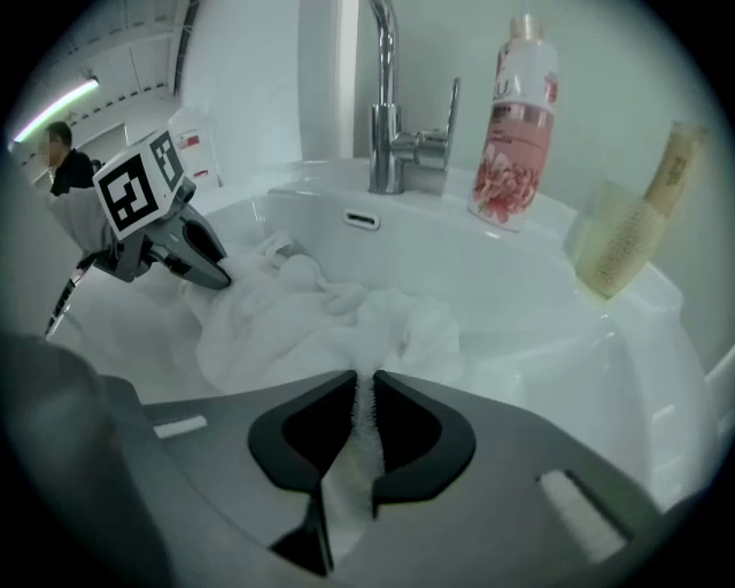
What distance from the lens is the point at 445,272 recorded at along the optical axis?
7.69 inches

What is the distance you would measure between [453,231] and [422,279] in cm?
7.1

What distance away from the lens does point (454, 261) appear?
0.184m

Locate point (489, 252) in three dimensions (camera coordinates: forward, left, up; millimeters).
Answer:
(157, -127, 35)

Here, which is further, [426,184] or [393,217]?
[426,184]

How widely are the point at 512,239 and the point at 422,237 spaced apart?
0.100 meters

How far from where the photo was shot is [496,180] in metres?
0.132

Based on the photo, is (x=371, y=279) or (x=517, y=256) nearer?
(x=517, y=256)

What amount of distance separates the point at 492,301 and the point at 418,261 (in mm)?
100

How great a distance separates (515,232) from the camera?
0.154 metres

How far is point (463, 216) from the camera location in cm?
17.9

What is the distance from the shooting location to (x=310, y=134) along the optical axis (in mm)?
327

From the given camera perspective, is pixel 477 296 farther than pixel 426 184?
No

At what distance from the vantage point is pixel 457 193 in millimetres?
230

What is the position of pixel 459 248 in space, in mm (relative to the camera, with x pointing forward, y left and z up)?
(175, -101, 41)

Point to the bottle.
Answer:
(513, 128)

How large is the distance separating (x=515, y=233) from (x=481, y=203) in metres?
0.050

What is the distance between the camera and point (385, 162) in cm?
19.2
